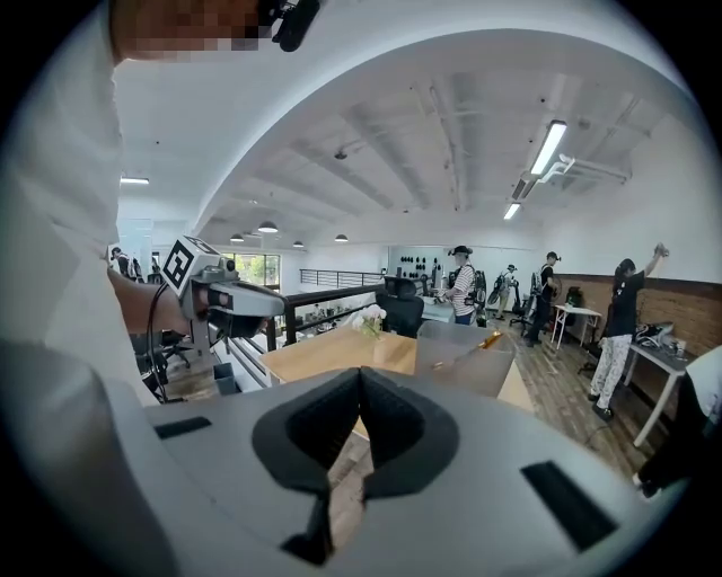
- the surface at 401,295 z-depth: 1.45 m
- dist the surface at 464,175 to the surface at 411,136: 1.66 m
- measured depth of the surface at 219,311: 0.22 m
- depth to the surface at 460,203: 4.46 m
- farthest of the surface at 411,136 and the surface at 464,175: the surface at 464,175
- sensor-to-surface at 470,224 distance: 5.05 m
